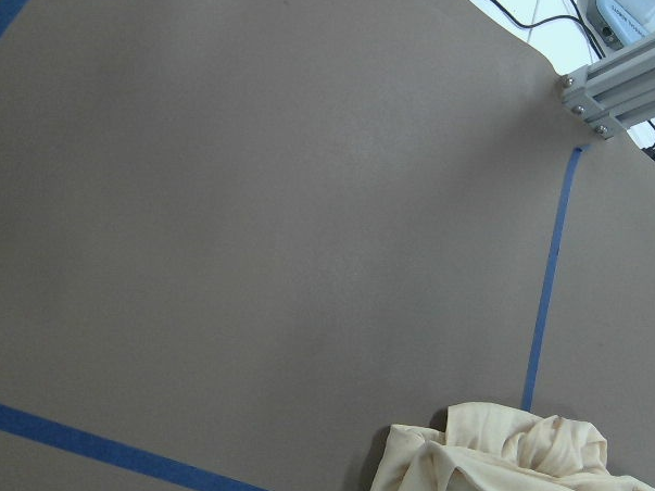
<question>Along the viewing direction, how far away is pixel (439,131) (mm)? Roughly is fine. Digits only.</question>
<answer>374</answer>
<question>Along the viewing direction, how far away is pixel (150,241) (mm)? Roughly is fine. Digits only.</question>
<answer>262</answer>
<question>Along the viewing direction, how far away is pixel (564,26) (mm)? Roughly is fine. Digits only.</question>
<answer>659</answer>
<question>Along the viewing direction, how far away is pixel (214,471) (mm)? Roughly is fine. Digits only.</question>
<answer>256</answer>
